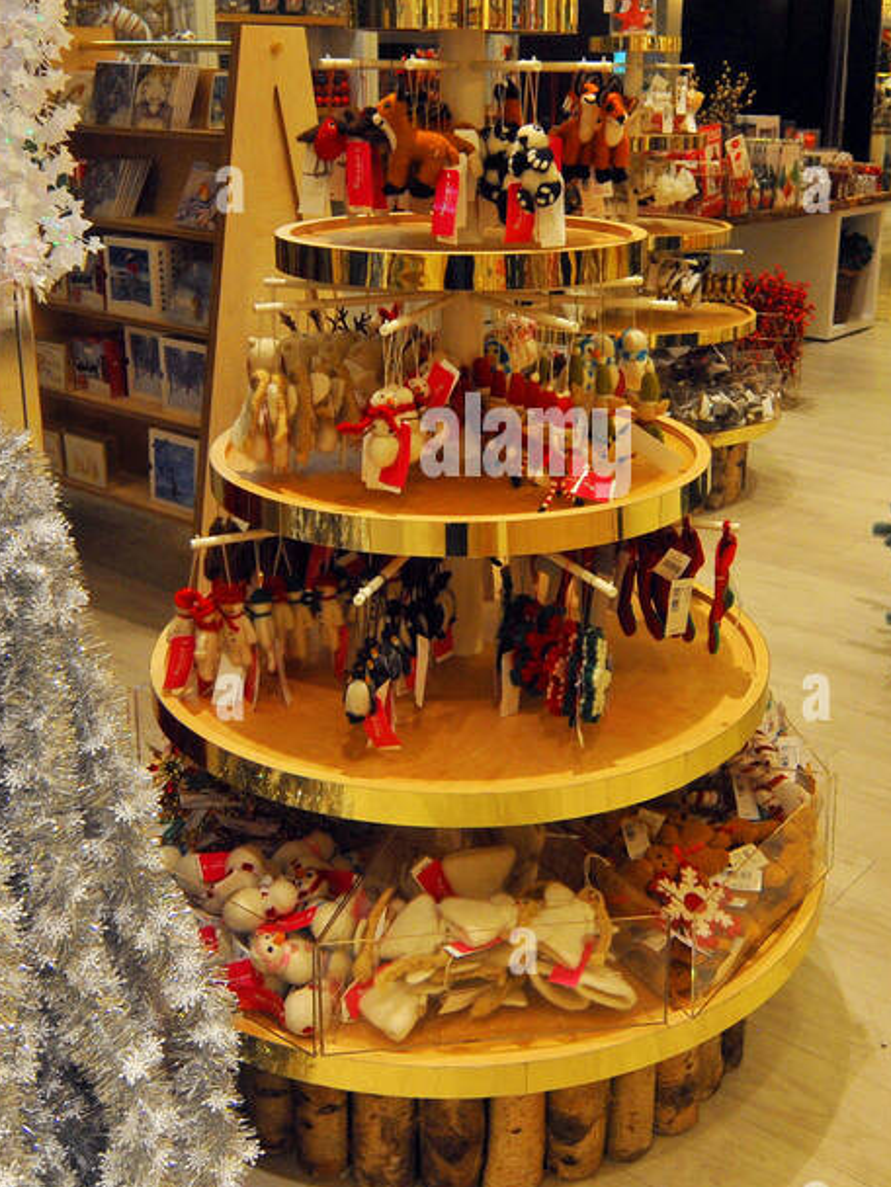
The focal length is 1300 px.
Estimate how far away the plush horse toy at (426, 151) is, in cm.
245.9
